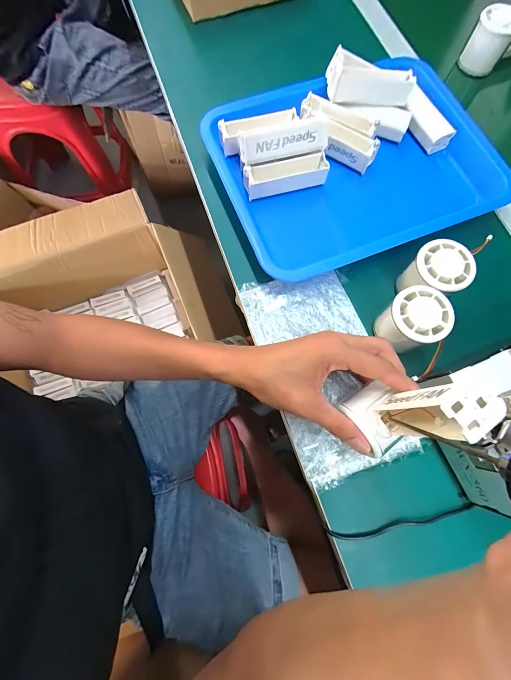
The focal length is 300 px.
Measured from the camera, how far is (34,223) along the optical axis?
0.806 metres

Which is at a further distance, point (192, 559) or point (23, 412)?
point (192, 559)

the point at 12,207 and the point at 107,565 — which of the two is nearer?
the point at 107,565

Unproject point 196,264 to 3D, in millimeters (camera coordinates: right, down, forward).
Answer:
(-164, -211, 837)

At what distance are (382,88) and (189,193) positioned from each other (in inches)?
39.34

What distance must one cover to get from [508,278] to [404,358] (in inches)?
6.36

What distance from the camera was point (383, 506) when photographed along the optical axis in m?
0.287

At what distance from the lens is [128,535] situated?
0.341 meters

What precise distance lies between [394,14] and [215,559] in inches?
51.96

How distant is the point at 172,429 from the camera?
0.479 m

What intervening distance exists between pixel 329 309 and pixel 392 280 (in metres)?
0.083

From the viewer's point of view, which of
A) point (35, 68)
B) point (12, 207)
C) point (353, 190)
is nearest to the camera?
point (353, 190)

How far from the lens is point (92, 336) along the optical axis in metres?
0.325

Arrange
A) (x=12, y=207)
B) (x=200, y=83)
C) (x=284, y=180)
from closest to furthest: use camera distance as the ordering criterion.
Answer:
1. (x=284, y=180)
2. (x=200, y=83)
3. (x=12, y=207)

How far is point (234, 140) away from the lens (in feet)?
1.230

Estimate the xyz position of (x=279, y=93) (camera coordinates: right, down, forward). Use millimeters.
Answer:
(33, -330, 396)

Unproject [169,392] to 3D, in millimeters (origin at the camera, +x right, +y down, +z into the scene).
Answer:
(-142, 87, 496)

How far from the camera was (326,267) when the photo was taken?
323 millimetres

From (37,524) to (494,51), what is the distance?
2.702 ft

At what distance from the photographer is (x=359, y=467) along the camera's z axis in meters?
0.296

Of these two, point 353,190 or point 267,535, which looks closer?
point 353,190

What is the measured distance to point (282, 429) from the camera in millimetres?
998

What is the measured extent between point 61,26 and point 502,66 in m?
0.930
